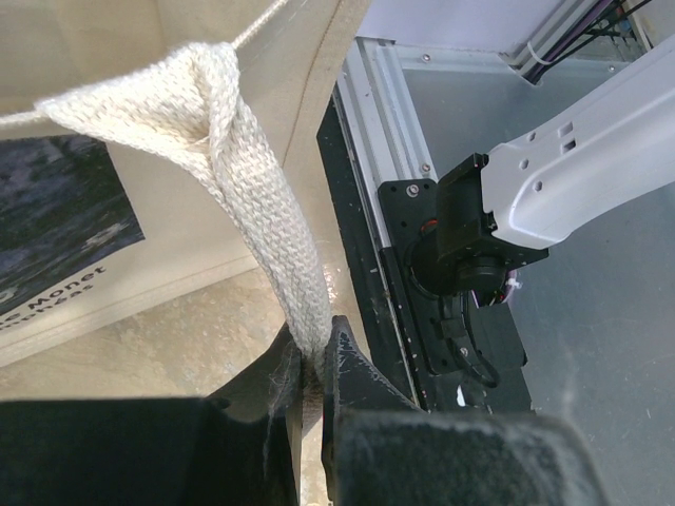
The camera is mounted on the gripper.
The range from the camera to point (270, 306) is 36 centimetres.
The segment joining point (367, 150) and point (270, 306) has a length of 21 centimetres.
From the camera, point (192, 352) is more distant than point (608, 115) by 13 centimetres.
